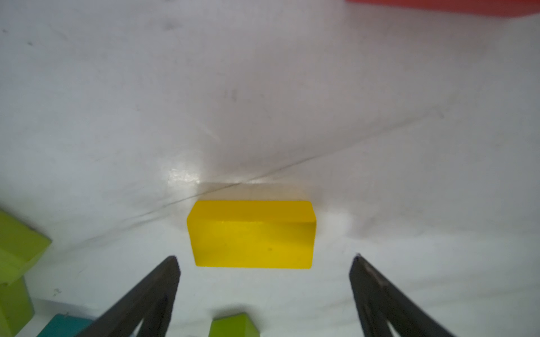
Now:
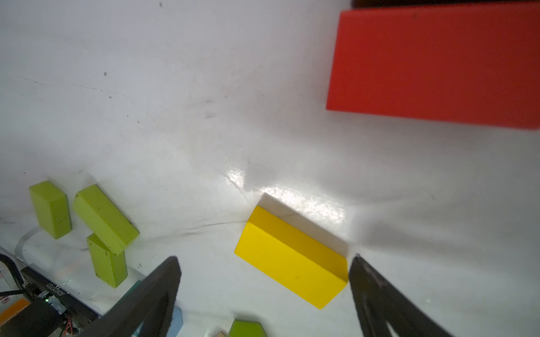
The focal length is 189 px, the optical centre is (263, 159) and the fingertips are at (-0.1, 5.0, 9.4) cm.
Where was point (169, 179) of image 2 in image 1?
[102, 142]
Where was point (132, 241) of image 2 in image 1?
[38, 256]
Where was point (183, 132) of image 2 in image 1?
[127, 61]
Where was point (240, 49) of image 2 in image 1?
out of view
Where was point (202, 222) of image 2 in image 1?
[163, 200]
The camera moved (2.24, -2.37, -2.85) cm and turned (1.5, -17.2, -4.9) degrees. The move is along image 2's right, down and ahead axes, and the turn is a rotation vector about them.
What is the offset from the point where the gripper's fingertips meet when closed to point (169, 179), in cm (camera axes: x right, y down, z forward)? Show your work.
Match in image 1: (102, 142)
Lens distortion: small
Without the rotation = (102, 142) rotated by (-1.5, 17.2, 4.9) degrees = (183, 140)
Disparity in y = 140 − 179 = -39 px
Pixels from centre = 140 − 159 = -19 px
Depth = (focal length × move down − pixels from centre × move ahead) ÷ disparity = (189 × (-2.37) − (-19) × (-2.85)) ÷ (-39) = (-447.93 − 54.15) ÷ (-39) = -502.08 ÷ (-39) = 12.9 cm
Right of the camera = (x − centre x) × depth ÷ focal length = (169 − 263) × 12.9 ÷ 189 = -6.4 cm
Down from the camera = (y − centre y) × depth ÷ focal length = (179 − 159) × 12.9 ÷ 189 = 1.4 cm
Offset = (right, down, depth) − fingertips = (-6.4, 1.4, 12.9) − (-0.1, 5.0, 9.4) = (-6.3, -3.6, 3.5) cm
Between the fingers? no
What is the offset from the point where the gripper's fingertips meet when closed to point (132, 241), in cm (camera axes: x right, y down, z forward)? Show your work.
Match in image 1: (38, 256)
Lens distortion: small, but non-square pixels can throw off triangulation
Depth by eye ≈ 17.5 cm
Right of the camera ≈ -12.2 cm
Down from the camera ≈ 7.1 cm
Offset = (right, down, depth) − fingertips = (-12.2, 7.1, 17.5) − (-0.1, 5.0, 9.4) = (-12.1, 2.1, 8.1) cm
Between the fingers? no
